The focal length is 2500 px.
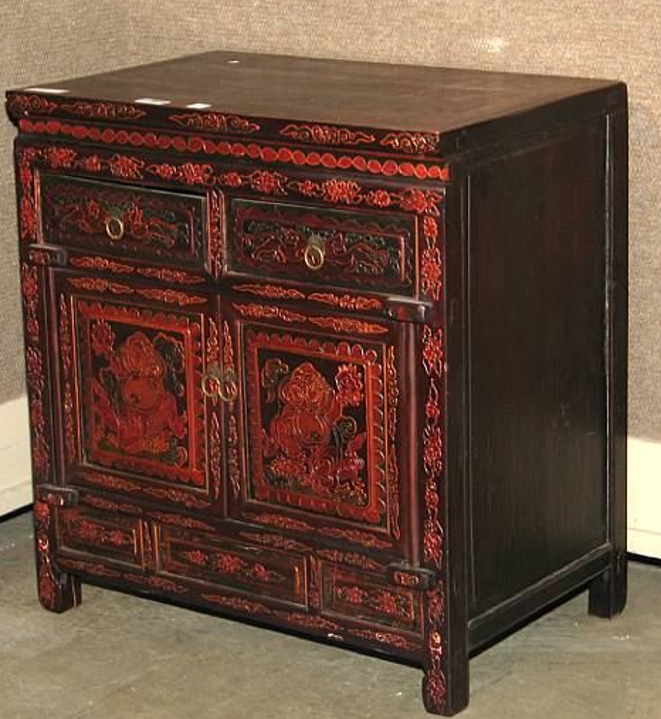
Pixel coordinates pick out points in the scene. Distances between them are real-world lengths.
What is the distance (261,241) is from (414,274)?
1.01 ft

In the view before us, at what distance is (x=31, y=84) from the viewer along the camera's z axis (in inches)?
191

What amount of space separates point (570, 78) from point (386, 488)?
82 cm

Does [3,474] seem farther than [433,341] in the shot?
Yes

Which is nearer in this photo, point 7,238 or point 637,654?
point 637,654

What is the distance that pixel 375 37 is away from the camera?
455cm

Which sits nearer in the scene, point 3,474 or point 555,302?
point 555,302

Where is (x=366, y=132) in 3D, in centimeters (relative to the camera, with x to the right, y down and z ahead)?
(5, -33, 358)

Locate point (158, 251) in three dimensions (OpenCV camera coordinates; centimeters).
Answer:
(-27, -17, 397)

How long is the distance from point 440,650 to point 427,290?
0.57 meters

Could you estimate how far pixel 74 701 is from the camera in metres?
3.94

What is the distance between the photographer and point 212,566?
4.09 metres

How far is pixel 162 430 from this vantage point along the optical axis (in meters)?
4.09

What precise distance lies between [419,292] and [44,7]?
5.01 ft

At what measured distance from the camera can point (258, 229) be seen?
380cm

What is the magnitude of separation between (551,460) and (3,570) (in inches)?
47.7

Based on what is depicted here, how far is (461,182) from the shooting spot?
355 centimetres

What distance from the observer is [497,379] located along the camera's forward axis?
3.79 m

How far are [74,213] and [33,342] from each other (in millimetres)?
263

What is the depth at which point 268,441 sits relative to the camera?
12.8ft

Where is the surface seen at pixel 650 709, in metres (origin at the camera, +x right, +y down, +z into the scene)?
(0.49, 0.53, 3.81)
